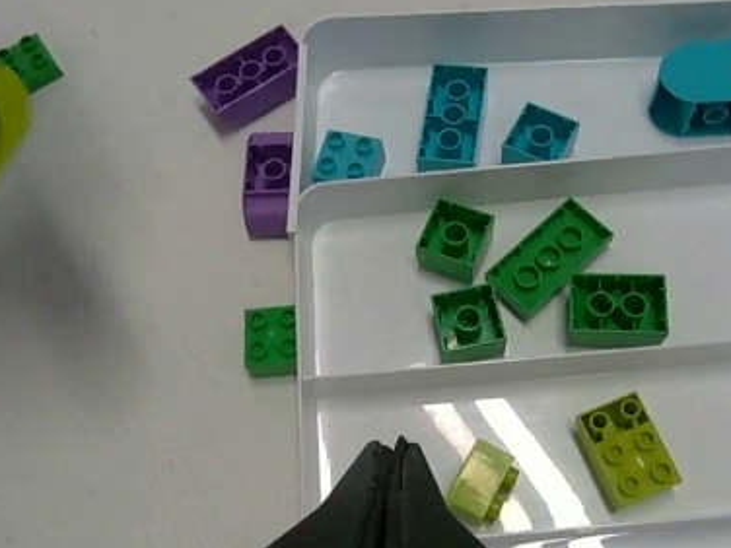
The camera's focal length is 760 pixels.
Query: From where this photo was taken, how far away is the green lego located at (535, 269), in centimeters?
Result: Approx. 39.2 cm.
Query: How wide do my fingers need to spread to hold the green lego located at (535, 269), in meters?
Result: Approx. 0.031 m.
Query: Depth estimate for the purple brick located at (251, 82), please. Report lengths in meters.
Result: Approx. 0.438 m.
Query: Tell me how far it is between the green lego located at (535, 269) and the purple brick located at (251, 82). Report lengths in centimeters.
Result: Approx. 20.0 cm.
